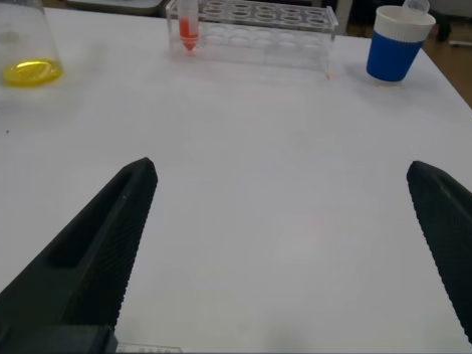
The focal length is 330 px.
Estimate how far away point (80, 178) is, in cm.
30.3
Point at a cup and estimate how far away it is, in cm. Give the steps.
Position in the image: (402, 30)
Edge pixels: (373, 38), (418, 51)
Size in the image = sqrt((418 - 373)**2 + (51 - 38)**2) = 47 px
Real size ~ 6.4 cm
Distance from the camera = focal length * real size / size in the image = 330 * 6.4 / 47 = 44.9 cm
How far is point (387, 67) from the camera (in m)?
0.468
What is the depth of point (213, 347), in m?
0.207
